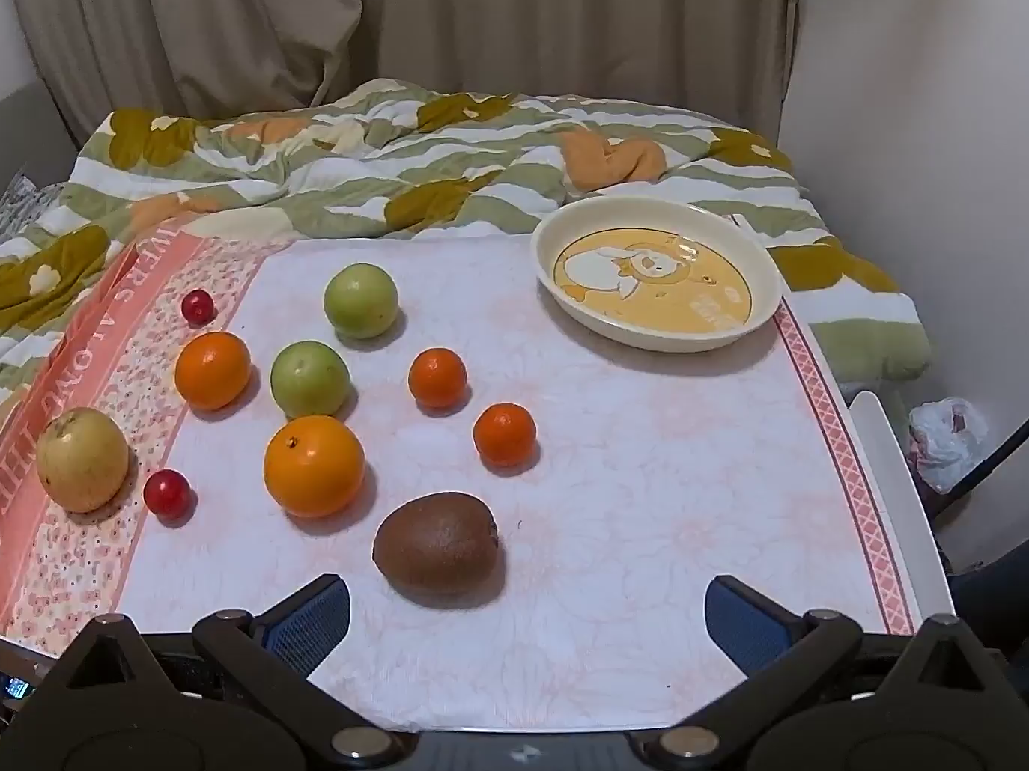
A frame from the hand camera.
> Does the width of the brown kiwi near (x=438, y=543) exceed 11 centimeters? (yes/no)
No.
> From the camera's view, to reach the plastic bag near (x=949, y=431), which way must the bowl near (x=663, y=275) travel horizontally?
right
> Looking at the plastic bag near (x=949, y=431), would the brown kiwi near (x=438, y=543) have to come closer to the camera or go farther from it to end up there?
farther
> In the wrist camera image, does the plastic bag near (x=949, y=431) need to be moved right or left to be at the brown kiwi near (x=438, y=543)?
left
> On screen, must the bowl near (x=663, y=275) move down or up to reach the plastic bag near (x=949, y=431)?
down
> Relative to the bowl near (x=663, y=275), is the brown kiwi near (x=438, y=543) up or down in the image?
down
